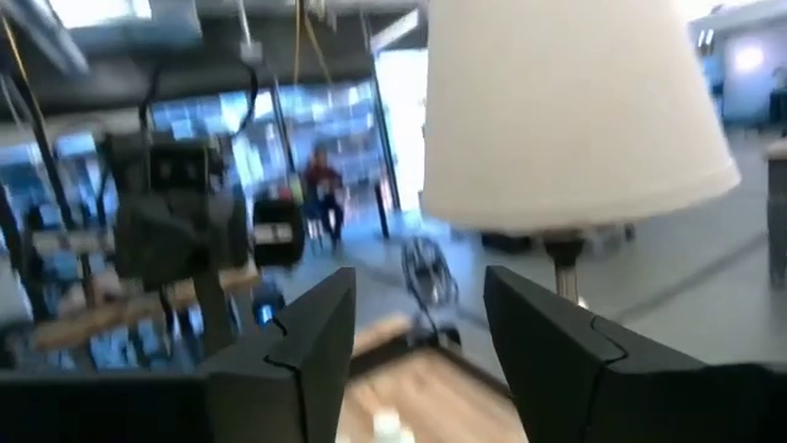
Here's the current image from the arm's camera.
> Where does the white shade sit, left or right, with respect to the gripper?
Right!
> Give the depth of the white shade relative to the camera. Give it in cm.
24.9 centimeters or so.
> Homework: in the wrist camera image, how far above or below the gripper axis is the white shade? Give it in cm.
Just 3.1 centimeters up.
